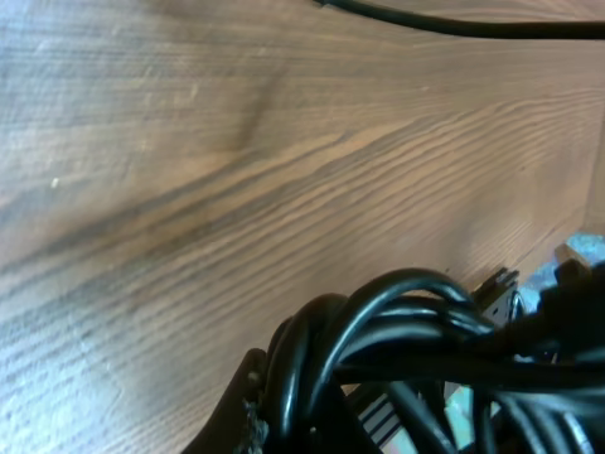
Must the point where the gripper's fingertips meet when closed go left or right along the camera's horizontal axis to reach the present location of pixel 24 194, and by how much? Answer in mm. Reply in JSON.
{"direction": "left", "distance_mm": 95}

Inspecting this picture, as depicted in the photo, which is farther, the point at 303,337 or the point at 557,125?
the point at 557,125

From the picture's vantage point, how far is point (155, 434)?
0.20 metres

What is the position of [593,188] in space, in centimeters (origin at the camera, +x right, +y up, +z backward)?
(55.0, 7.3, -78.0)

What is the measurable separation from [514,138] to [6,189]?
18.70 inches

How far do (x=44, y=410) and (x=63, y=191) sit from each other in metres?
0.09

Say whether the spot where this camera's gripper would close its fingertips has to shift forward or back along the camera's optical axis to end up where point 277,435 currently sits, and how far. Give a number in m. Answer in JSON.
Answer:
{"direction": "back", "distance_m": 0.023}

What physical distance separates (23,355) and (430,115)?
0.30m

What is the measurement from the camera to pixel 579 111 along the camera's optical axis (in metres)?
0.62

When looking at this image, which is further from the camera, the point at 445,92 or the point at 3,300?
the point at 445,92

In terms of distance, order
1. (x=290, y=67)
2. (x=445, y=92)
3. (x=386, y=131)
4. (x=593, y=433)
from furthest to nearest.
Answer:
(x=445, y=92) > (x=386, y=131) > (x=290, y=67) > (x=593, y=433)

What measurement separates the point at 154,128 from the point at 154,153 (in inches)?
0.41

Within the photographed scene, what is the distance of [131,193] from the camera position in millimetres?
169

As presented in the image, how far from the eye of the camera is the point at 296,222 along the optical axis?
24.3cm

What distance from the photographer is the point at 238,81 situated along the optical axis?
194 millimetres

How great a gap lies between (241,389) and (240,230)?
0.15 m

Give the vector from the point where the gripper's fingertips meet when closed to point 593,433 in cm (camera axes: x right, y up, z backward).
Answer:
(8.1, -2.2, -1.5)

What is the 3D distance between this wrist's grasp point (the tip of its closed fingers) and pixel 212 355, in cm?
13.6

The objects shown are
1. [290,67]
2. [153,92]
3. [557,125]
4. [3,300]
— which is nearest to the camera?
[3,300]

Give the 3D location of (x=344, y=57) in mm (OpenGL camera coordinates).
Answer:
(25, 100, -241)

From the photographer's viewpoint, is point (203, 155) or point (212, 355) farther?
point (212, 355)

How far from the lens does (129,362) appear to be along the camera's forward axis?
0.18m

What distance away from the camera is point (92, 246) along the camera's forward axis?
0.532 ft

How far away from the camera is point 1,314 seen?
0.14 meters

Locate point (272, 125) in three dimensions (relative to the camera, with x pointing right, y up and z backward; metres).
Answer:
(-0.016, 0.053, -0.214)

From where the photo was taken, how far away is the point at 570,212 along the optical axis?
2.341ft

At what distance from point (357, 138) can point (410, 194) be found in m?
0.09
